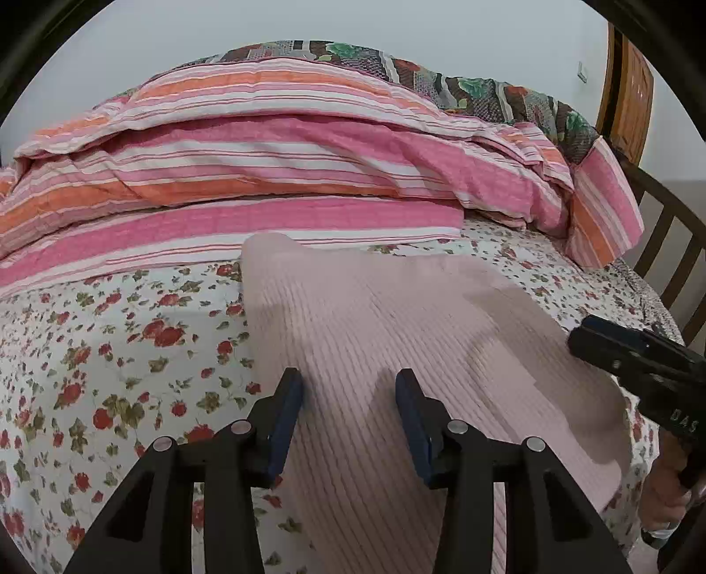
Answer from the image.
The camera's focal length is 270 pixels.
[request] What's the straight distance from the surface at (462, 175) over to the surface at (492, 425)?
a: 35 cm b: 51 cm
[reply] a
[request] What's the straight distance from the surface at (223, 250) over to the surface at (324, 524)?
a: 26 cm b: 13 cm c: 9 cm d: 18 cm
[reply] a
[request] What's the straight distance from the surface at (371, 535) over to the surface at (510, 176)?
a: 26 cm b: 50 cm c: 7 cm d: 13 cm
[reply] b
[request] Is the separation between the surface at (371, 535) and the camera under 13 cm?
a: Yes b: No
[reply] a
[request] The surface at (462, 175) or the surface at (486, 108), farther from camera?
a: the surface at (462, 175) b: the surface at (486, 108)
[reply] b
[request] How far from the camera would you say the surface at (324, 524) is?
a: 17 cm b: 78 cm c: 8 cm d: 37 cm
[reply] c
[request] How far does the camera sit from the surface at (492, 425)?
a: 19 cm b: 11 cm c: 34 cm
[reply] b
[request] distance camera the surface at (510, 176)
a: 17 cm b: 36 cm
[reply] b
